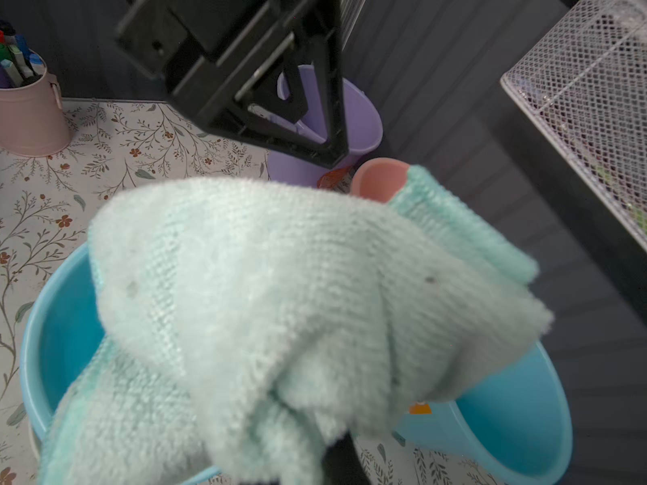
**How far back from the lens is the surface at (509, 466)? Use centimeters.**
Its depth is about 31.4 cm.

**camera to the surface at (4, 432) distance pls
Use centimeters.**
Its depth is about 27.4 cm.

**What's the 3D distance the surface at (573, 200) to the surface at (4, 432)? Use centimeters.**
Approximately 76.7 cm.

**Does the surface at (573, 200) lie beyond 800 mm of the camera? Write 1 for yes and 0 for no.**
0

